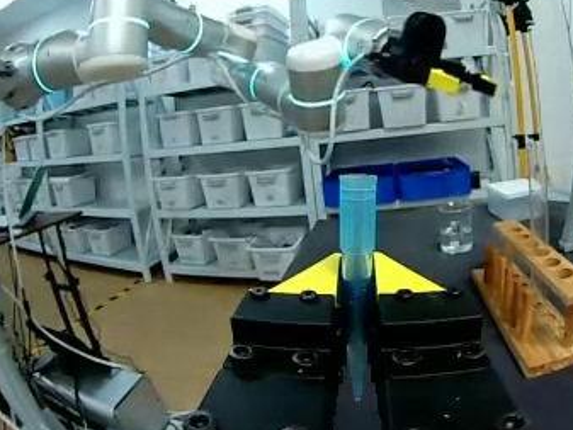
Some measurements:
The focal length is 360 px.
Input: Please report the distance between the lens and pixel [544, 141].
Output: Roughly 211.4 centimeters from the viewpoint.
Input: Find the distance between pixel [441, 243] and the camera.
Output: I'd say 60.6 centimeters.
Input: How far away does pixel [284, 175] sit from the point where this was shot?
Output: Estimated at 216.4 centimeters.
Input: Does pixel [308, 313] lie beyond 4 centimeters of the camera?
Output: Yes.
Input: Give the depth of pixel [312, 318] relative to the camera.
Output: 8.6 centimeters from the camera.
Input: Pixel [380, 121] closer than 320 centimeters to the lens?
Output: Yes.
